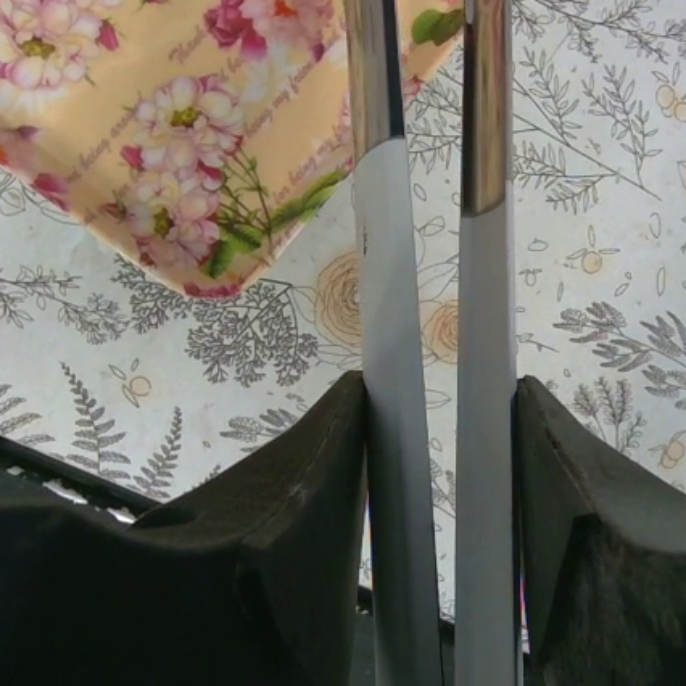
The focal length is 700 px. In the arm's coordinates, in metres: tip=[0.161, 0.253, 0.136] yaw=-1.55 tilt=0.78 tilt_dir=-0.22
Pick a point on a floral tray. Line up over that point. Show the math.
Floral tray: at (119, 41)
Spot straight below the gripper: (442, 392)
Offset right in the picture ≈ -0.085 m
Offset up in the picture ≈ 0.099 m
Picture right, in the arm's axes = (cos(yaw), sin(yaw)) = (cos(-1.55), sin(-1.55)) = (0.021, -1.000)
Picture up, in the arm's axes = (-sin(yaw), cos(yaw)) = (1.000, 0.021)
Move = offset right × picture right + offset up × picture up = -0.085 × (0.021, -1.000) + 0.099 × (1.000, 0.021) = (0.097, 0.087) m
Goal = tip + move = (0.161, 0.253) + (0.097, 0.087) = (0.258, 0.340) m
Length of the move = √(0.097² + 0.087²) = 0.130 m
Lined up before moving (within 0.02 m)? 0.130 ≥ 0.02, so no
